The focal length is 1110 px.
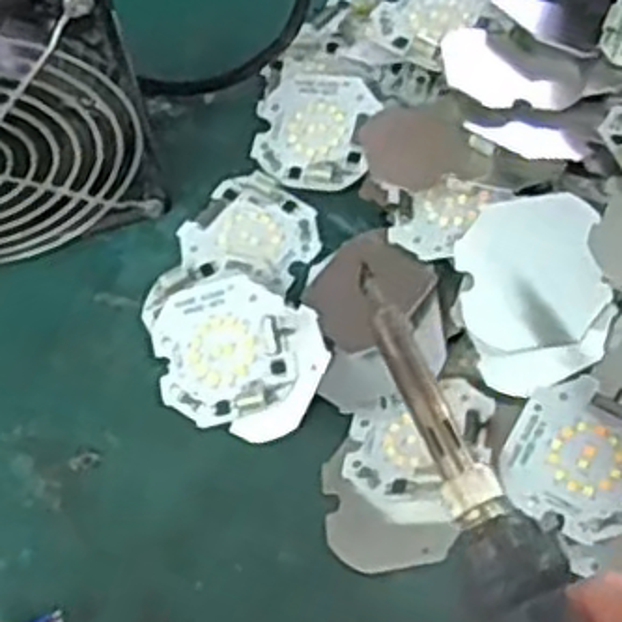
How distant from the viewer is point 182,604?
345 millimetres

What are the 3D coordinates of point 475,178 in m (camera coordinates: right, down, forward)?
(0.055, -0.044, 0.366)

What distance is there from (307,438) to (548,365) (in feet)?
0.269

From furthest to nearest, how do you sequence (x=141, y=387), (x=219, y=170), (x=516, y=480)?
1. (x=219, y=170)
2. (x=141, y=387)
3. (x=516, y=480)

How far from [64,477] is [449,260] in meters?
0.144

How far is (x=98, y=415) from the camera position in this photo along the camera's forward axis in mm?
376

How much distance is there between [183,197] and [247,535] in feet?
0.429

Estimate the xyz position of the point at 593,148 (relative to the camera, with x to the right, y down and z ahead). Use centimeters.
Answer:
(9.3, -5.4, 36.0)

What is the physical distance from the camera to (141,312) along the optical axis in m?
0.392

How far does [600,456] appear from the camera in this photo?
33.8 cm

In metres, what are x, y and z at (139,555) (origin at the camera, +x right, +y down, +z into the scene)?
(-0.054, 0.077, 0.353)

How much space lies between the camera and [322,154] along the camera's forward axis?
1.345ft

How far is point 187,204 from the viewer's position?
411 millimetres

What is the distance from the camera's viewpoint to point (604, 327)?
348 mm

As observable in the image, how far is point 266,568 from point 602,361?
12.4 centimetres

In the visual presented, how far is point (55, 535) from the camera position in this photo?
358mm

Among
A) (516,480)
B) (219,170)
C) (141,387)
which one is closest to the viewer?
(516,480)

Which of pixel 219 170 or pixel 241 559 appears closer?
pixel 241 559

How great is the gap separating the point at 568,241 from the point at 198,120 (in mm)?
158

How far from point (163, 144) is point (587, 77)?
161mm

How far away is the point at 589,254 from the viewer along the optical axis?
349 millimetres

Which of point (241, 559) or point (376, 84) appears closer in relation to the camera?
point (241, 559)

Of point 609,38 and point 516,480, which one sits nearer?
point 516,480
